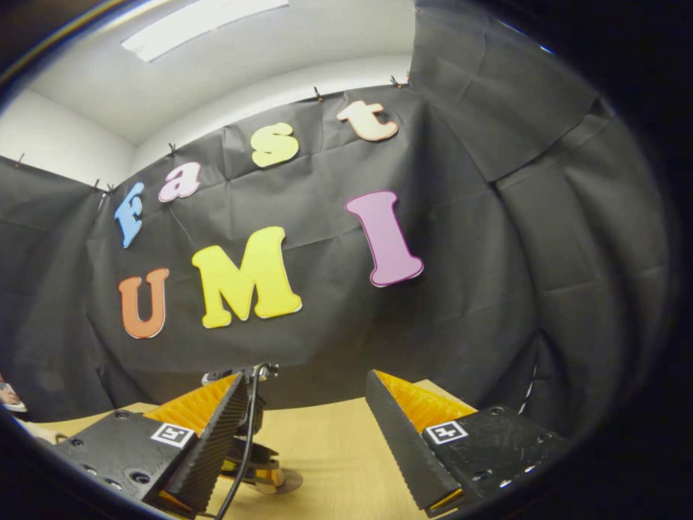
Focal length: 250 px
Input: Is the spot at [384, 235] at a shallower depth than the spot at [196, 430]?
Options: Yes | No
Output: No
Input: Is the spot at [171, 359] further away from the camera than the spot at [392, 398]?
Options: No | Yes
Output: Yes
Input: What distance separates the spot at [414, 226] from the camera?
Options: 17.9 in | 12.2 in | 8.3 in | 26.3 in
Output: 26.3 in
